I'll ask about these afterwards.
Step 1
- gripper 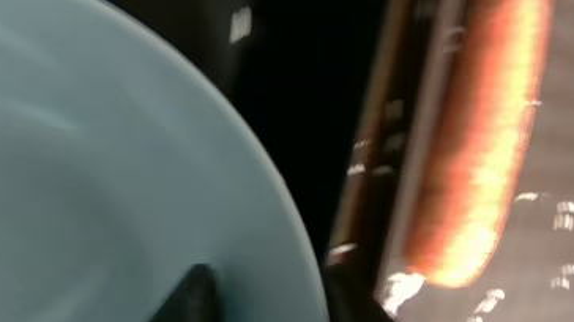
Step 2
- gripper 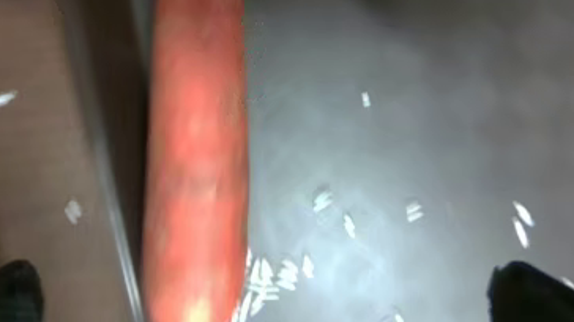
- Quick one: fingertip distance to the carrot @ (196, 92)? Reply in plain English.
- Measured from the fingertips, the carrot @ (196, 92) is 0.048 meters away.
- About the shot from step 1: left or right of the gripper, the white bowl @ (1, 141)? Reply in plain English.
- Relative to my fingers, the white bowl @ (1, 141) is on my left.
